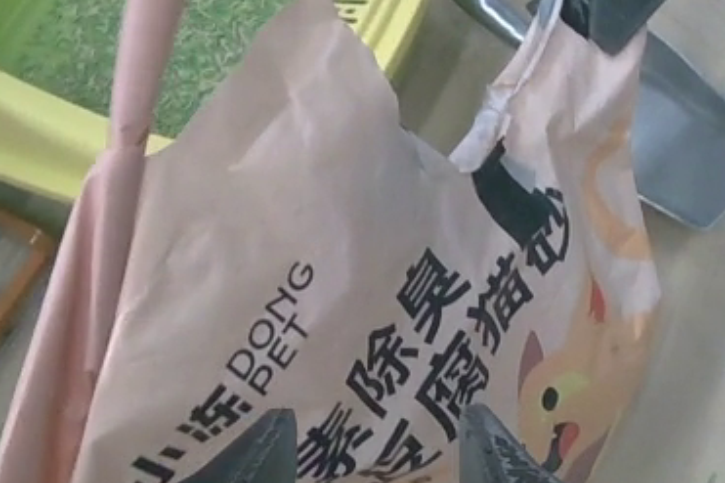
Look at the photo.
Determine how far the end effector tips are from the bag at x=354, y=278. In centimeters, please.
My estimate: 6.2 centimetres.
